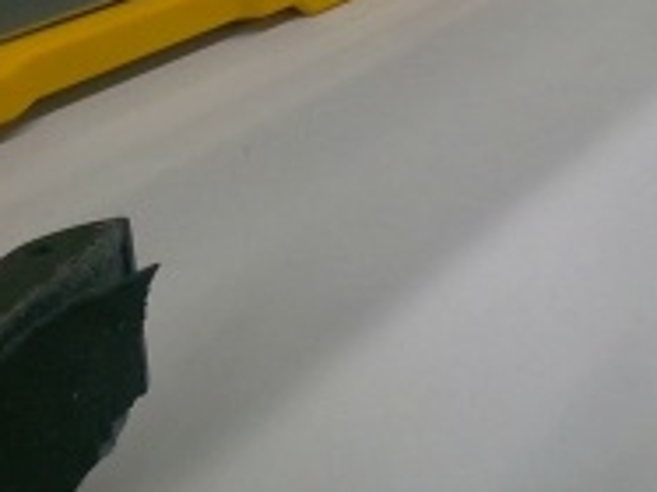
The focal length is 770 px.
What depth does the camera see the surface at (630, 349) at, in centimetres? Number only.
19.3
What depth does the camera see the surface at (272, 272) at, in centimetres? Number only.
21.0
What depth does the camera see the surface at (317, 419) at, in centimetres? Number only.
18.0
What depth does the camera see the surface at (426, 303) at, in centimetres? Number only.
20.3
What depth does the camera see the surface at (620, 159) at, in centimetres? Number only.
24.6
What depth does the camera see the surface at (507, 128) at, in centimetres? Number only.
25.7
